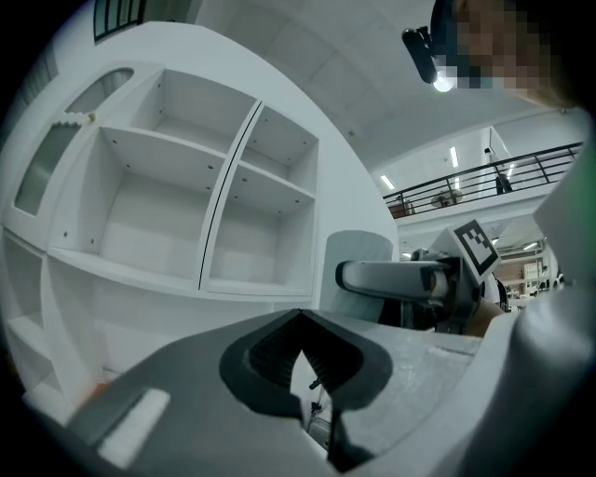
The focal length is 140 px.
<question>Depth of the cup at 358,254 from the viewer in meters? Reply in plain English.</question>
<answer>It's 0.12m away.</answer>
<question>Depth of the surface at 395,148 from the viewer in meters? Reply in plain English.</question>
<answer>I'd estimate 3.01m.</answer>
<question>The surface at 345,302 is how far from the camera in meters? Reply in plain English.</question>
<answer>Roughly 0.12m.</answer>
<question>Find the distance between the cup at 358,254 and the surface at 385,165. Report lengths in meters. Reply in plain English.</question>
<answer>Roughly 4.57m.</answer>
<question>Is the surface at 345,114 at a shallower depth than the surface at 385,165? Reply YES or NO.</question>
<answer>YES</answer>
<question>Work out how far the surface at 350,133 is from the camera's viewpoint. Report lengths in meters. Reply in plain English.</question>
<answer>Close to 3.35m.</answer>
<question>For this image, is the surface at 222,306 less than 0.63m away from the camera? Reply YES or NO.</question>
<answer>YES</answer>
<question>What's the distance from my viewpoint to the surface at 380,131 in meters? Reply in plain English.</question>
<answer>2.95m or so.</answer>
